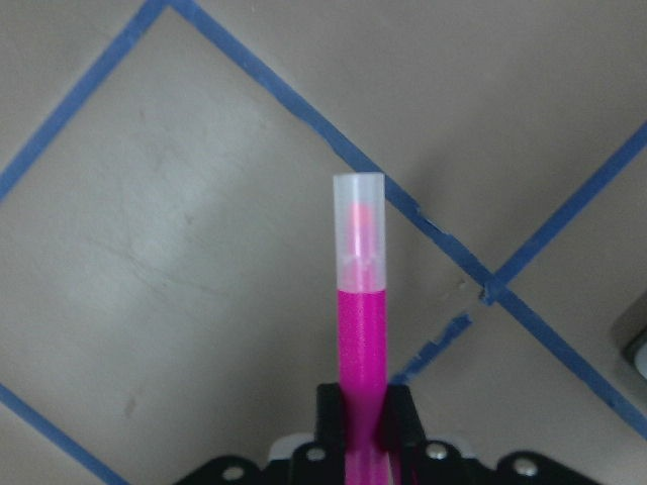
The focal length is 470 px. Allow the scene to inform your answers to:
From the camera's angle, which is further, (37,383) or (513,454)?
(37,383)

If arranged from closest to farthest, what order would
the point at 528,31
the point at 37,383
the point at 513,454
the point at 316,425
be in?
the point at 513,454, the point at 316,425, the point at 528,31, the point at 37,383

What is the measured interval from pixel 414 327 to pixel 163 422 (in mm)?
151

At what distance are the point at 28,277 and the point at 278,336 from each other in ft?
0.454

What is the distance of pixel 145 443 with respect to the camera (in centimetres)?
26.6

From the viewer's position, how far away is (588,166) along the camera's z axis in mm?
241

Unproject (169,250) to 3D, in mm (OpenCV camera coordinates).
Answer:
(-84, 3, 250)

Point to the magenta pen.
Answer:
(361, 334)

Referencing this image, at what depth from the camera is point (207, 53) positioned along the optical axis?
0.769 feet

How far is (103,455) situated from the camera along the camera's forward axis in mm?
268

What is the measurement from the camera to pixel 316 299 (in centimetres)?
25.3

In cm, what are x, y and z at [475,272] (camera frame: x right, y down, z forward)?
(7.9, 1.5, 24.9)

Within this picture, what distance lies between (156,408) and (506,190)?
0.738 ft

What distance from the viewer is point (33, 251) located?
25.0 centimetres

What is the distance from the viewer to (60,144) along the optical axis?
242 mm

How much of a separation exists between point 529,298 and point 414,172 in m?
0.092

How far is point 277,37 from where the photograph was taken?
0.233 metres

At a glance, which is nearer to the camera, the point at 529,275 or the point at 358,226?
the point at 358,226
